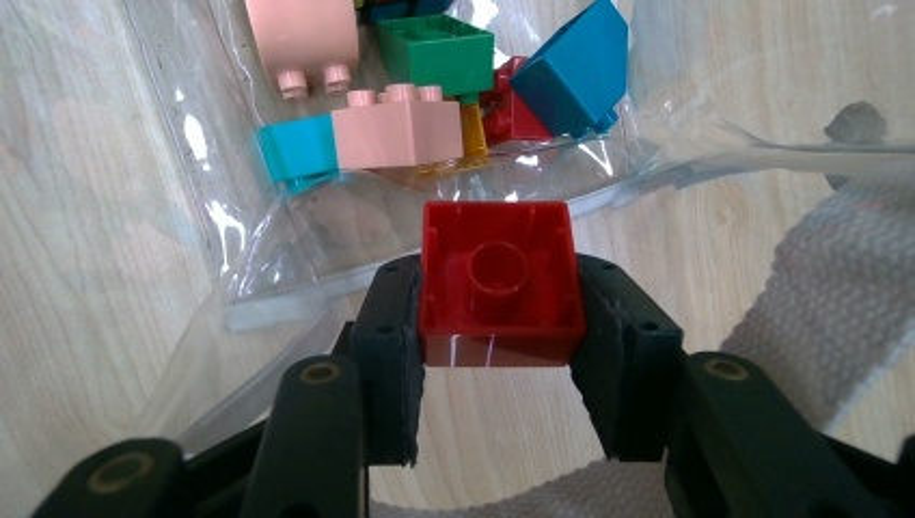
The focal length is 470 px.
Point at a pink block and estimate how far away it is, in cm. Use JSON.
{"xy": [307, 37], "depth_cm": 14.9}
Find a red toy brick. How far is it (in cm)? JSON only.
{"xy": [499, 281], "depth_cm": 9.4}
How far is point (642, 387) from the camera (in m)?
0.072
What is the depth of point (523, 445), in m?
0.240
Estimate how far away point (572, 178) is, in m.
0.226
